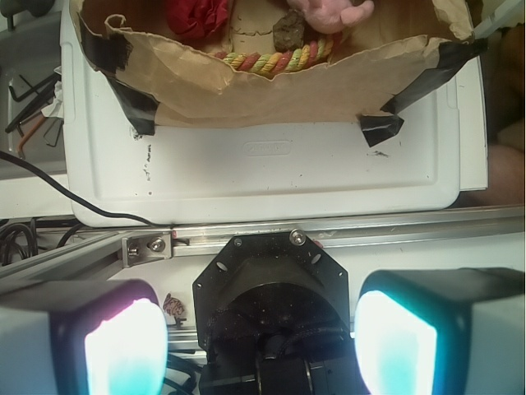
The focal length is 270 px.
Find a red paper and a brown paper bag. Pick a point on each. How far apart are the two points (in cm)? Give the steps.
Red paper: at (192, 18), depth ≈ 23.8 cm
Brown paper bag: at (168, 82), depth ≈ 15.5 cm
Offset across the image ≈ 9.8 cm
Depth offset = 23.8 − 15.5 = 8.3 cm
Total distance = √(offset across the image² + depth offset²) = √(9.8² + 8.3²) = 12.8 cm
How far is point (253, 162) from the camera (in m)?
0.295
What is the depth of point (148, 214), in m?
0.297
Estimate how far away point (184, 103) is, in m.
0.171
